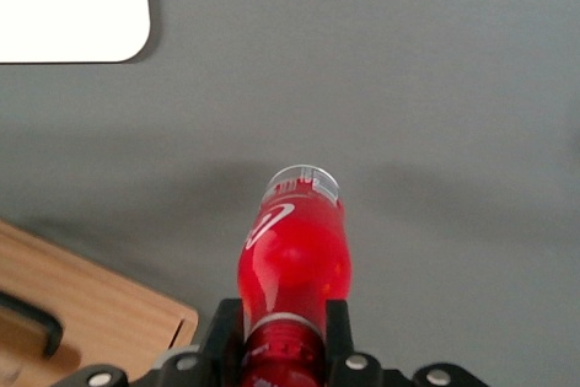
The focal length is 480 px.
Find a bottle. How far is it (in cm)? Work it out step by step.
Location: (290, 274)
Edges: (240, 297), (347, 297)
Size in the image = 347 - 240 = 107 px
Actual size ≈ 4.4 cm
Distance = focal length · actual size / size in the image = 480 · 4.4 / 107 = 19.7 cm
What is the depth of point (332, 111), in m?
0.439
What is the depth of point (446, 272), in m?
0.488
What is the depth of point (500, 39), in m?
0.418
